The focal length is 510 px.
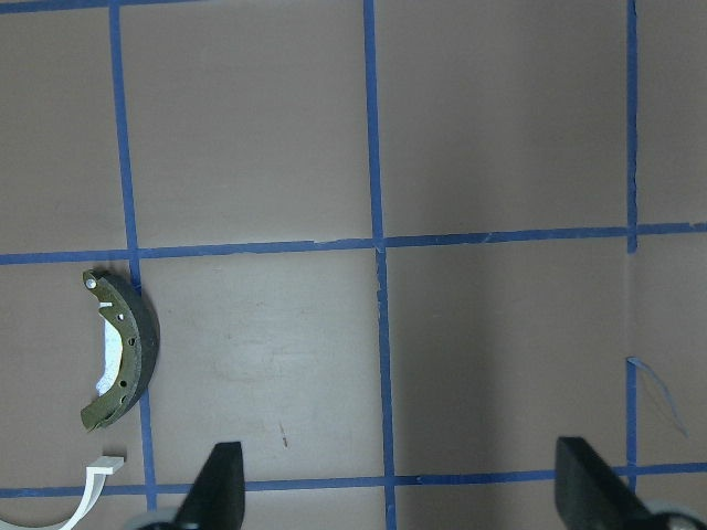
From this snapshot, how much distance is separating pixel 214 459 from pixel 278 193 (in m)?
0.383

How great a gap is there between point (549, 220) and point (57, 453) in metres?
0.542

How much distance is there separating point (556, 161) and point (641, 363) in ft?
0.707

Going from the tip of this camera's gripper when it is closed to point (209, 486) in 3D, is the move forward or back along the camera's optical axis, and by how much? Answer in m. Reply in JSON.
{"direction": "back", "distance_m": 0.040}

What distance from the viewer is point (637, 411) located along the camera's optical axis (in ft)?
1.662

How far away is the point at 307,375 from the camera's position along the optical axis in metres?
0.508

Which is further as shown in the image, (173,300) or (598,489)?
(173,300)

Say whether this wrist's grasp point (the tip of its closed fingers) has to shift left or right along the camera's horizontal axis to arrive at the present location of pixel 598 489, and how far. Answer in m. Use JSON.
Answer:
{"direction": "right", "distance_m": 0.044}

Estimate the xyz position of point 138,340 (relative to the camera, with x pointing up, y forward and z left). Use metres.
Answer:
(-0.070, 0.486, 0.206)

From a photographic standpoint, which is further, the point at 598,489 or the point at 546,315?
the point at 546,315

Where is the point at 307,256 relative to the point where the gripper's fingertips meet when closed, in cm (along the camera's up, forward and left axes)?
(6.8, 33.8, 6.0)

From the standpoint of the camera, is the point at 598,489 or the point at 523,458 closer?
the point at 598,489

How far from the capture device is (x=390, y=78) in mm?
483

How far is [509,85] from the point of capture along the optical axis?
482mm

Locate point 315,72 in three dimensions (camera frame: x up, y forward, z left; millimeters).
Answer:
(184, 484, 39)

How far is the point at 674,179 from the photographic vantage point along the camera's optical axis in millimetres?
488

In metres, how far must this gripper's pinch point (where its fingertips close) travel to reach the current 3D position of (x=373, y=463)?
0.381

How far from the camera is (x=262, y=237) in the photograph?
497mm

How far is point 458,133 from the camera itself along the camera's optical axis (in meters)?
0.487

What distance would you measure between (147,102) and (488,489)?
0.506 meters

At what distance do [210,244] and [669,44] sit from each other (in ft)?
1.556

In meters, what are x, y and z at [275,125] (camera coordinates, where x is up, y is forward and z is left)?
(0.135, 0.488, 0.077)

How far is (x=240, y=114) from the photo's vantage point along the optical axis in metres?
0.488

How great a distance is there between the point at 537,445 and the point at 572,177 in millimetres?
266

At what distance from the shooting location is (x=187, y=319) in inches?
19.87
